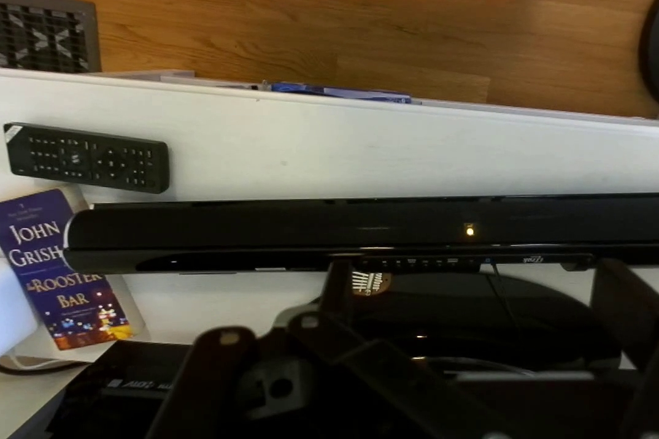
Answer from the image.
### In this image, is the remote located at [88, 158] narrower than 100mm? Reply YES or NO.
YES

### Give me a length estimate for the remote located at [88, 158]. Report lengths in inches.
Somewhere around 6.6in.

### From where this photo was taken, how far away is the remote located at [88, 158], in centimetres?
Close to 47.7cm.

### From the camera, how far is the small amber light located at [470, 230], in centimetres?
About 43.0cm from the camera.

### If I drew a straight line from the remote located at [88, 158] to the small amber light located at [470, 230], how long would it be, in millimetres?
It's about 407mm.

